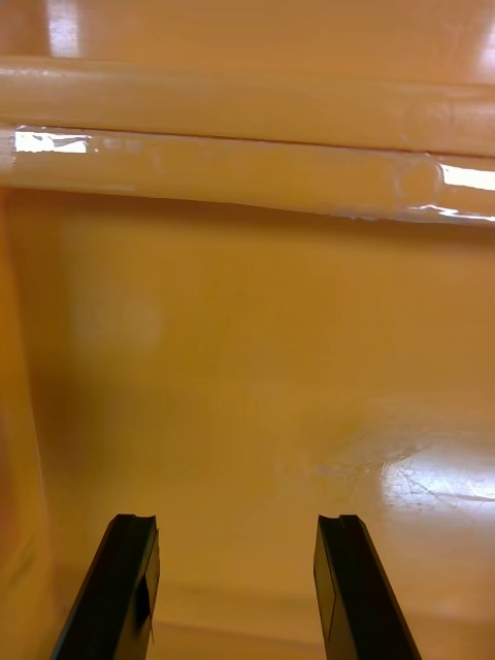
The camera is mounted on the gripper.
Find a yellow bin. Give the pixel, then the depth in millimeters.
(249, 339), 189 mm

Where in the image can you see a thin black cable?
There isn't a thin black cable in this view.

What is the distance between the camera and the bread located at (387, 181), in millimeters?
I don't see any bread in this image.

